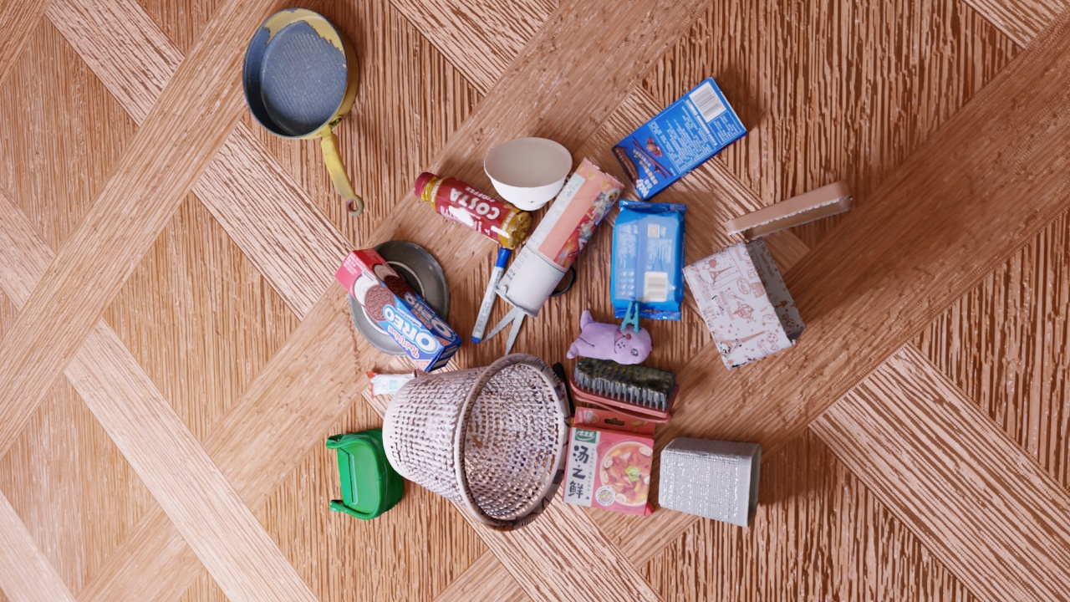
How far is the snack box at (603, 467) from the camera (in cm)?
103.1
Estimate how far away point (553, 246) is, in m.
0.99
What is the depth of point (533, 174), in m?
1.01
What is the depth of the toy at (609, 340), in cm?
103.3
